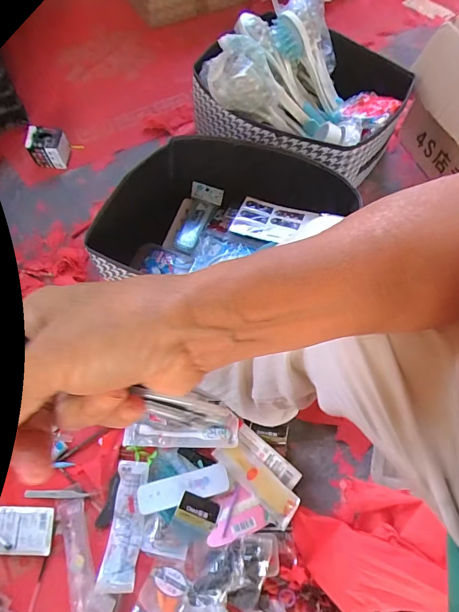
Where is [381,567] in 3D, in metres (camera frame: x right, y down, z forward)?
(0.197, 0.338, 0.477)

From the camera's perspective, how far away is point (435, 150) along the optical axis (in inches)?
35.34

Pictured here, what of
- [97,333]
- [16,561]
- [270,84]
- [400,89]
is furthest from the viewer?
[400,89]

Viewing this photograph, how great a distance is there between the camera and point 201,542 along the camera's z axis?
1.840 feet

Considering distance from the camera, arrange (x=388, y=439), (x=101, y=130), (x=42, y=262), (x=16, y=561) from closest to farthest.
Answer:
(x=388, y=439) < (x=16, y=561) < (x=42, y=262) < (x=101, y=130)

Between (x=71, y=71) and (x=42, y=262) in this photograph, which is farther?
(x=71, y=71)

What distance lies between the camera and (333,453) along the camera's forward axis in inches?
25.11

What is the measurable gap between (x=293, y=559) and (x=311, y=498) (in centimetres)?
8.8

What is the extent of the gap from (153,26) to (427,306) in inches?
46.41

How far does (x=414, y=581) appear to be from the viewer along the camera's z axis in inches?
18.11

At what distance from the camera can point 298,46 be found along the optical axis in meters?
0.737

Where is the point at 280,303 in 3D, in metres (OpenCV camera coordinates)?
(0.024, -0.001, 0.177)

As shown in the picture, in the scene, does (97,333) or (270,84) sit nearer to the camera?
(97,333)

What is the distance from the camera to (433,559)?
18.80 inches

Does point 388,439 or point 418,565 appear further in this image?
point 418,565

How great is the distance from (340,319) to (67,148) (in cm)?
89.0

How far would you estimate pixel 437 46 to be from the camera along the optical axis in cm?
73.3

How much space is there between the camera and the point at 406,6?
1232 mm

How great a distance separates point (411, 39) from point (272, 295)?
4.518 feet

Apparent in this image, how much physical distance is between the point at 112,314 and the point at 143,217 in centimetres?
68.6

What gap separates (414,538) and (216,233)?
598 mm

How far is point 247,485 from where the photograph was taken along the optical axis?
59.3 centimetres

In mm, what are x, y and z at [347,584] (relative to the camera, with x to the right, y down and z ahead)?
(153, 362, 478)
